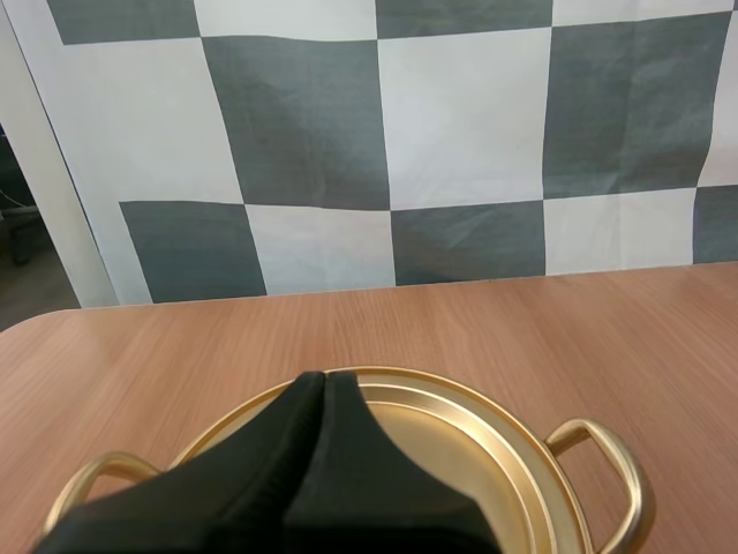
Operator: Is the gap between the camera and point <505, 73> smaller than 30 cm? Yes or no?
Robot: no
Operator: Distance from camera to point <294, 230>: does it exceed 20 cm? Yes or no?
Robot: yes
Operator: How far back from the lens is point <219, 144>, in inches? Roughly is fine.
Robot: roughly 17 in
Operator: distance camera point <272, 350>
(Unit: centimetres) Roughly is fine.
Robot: roughly 38 cm
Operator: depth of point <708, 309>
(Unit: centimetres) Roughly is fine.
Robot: roughly 39 cm
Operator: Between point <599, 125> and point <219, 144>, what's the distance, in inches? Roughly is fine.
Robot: roughly 15 in
